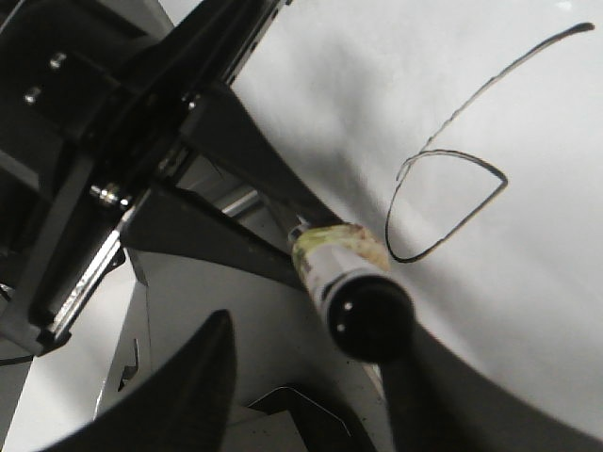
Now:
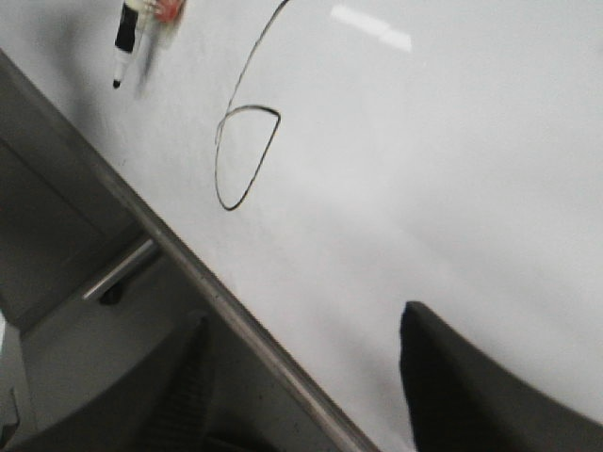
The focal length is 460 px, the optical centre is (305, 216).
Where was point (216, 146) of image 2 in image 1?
[398, 183]
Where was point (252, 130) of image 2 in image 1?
[456, 182]
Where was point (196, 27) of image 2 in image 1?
[402, 34]
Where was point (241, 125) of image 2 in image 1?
[441, 171]
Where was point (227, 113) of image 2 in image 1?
[423, 151]
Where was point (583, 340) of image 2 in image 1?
out of view
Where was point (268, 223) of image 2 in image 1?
[452, 298]
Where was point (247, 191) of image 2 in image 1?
[430, 250]
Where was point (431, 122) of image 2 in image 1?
out of view
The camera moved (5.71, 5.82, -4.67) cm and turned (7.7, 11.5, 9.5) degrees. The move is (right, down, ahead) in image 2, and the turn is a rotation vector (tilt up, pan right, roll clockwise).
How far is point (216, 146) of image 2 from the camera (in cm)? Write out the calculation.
Same point in image 1: (398, 183)
Lens distortion: small
Without the rotation = (398, 183) rotated by (-7.7, -11.5, -9.5) degrees = (303, 238)
Parallax in y = 238 − 146 = 92 px
Pixels from centre = 238 − 216 = 22 px
Depth = (focal length × move down − pixels from centre × move ahead) / parallax = (460 × 5.82 − 22 × (-4.67)) / 92 = (2677.2 − (-102.74)) / 92 = 2779.94 / 92 = 30.2 cm
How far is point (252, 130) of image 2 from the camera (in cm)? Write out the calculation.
Same point in image 1: (456, 182)
Lens distortion: small
Without the rotation = (456, 182) rotated by (-7.7, -11.5, -9.5) degrees = (357, 228)
Parallax in x = 357 − 252 = 105 px
Pixels from centre = 357 − 305 = 52 px
Depth = (focal length × move right − pixels from centre × move ahead) / parallax = (460 × 5.71 − 52 × (-4.67)) / 105 = (2626.6 − (-242.84)) / 105 = 2869.44 / 105 = 27.3 cm
